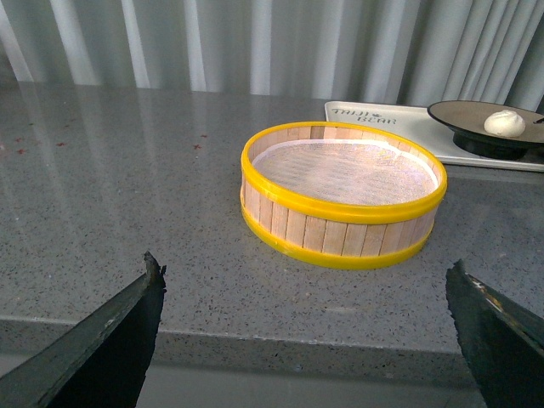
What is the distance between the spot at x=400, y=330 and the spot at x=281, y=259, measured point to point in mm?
about 117mm
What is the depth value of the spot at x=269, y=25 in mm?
about 725mm
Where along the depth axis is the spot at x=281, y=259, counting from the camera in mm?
about 319mm
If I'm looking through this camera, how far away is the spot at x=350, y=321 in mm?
about 263mm
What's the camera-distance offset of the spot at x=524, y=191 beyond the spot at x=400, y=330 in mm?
about 208mm
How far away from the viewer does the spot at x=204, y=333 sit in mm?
about 249mm
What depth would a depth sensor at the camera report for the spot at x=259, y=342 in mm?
about 248mm
